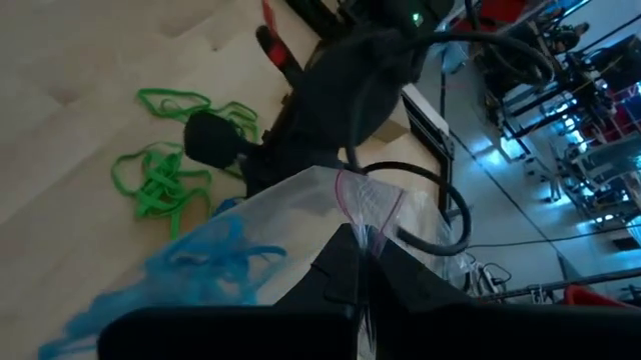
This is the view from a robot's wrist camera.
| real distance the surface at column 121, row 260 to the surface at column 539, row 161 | 4.57 metres |
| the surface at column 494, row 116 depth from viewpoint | 4.00 metres |
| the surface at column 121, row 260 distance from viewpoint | 0.26 metres |
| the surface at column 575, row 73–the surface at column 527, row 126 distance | 0.71 metres |
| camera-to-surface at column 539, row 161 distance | 3.89 metres |
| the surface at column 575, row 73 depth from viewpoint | 3.46 metres |
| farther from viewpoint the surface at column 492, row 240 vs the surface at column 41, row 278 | the surface at column 492, row 240 |
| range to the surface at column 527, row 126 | 3.90 metres |
